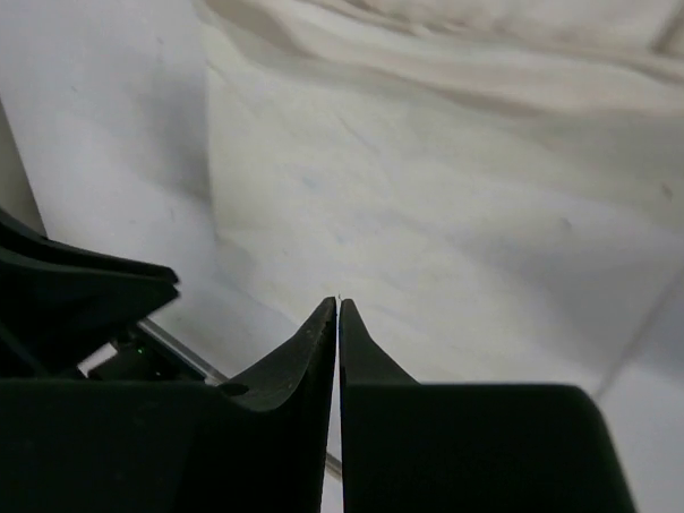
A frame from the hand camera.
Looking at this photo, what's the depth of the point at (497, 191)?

19.2 cm

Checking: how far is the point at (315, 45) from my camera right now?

21.9 cm

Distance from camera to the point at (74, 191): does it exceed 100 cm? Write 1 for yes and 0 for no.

0

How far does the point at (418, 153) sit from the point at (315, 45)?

7.5 cm

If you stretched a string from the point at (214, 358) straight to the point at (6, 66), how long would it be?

36.1 cm

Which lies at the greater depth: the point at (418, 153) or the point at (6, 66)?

The point at (6, 66)

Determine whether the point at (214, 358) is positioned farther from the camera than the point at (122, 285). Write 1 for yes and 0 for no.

1

